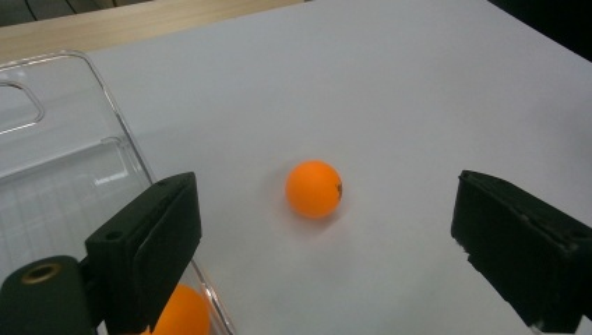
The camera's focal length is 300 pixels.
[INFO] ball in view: yes
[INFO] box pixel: 119,117
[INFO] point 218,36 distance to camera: 32.2 centimetres
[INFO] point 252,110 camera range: 27.3 centimetres
